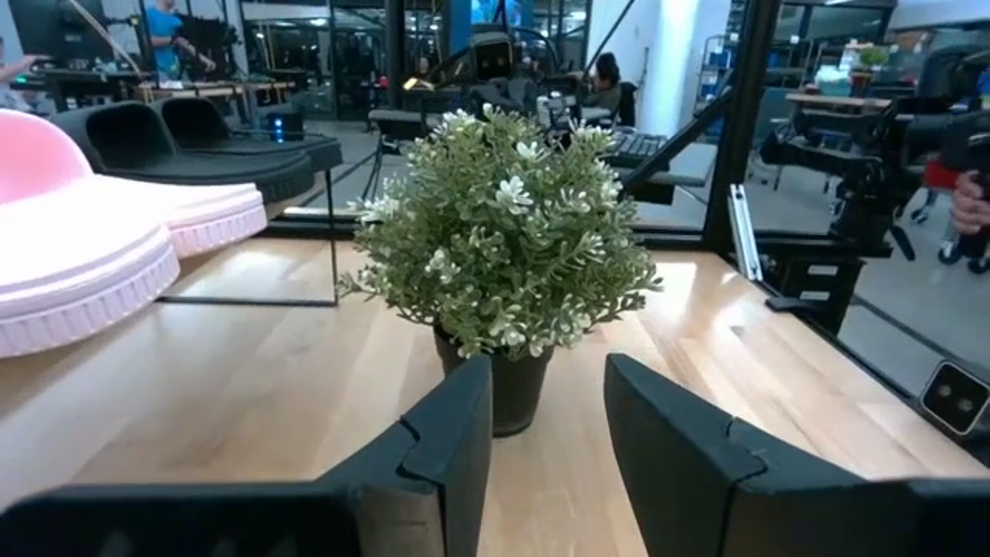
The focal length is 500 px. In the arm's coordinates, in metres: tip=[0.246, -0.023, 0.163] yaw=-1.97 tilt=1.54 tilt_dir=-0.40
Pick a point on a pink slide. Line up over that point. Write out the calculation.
Pink slide: at (98, 231)
Where the gripper would land: below the image
Offset right in the image: about -0.170 m
Offset up in the image: about 0.094 m
Image right, in the arm's axes = (cos(yaw), sin(yaw)) = (cos(-1.97), sin(-1.97)) = (-0.389, -0.921)
Image up, in the arm's axes = (-sin(yaw), cos(yaw)) = (0.921, -0.389)
Move = offset right * image right + offset up * image up = -0.170 * (-0.389, -0.921) + 0.094 * (0.921, -0.389) = (0.153, 0.120) m
Goal = tip + move = (0.246, -0.023) + (0.153, 0.120) = (0.399, 0.097) m
Distance to move = sqrt(0.153^2 + 0.120^2) = 0.194 m
Lined up to begin with (within 0.02 m)? 0.194 >= 0.02, so no
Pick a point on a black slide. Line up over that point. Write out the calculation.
Black slide: at (118, 132)
Where the gripper would land: below the image
Offset right in the image: about -0.283 m
Offset up in the image: about 0.270 m
Image right, in the arm's axes = (cos(yaw), sin(yaw)) = (cos(-1.97), sin(-1.97)) = (-0.389, -0.921)
Image up, in the arm's axes = (-sin(yaw), cos(yaw)) = (0.921, -0.389)
Move = offset right * image right + offset up * image up = -0.283 * (-0.389, -0.921) + 0.270 * (0.921, -0.389) = (0.359, 0.156) m
Goal = tip + move = (0.246, -0.023) + (0.359, 0.156) = (0.605, 0.133) m
Distance to move = sqrt(0.359^2 + 0.156^2) = 0.391 m
Lined up to begin with (within 0.02 m)? 0.391 >= 0.02, so no
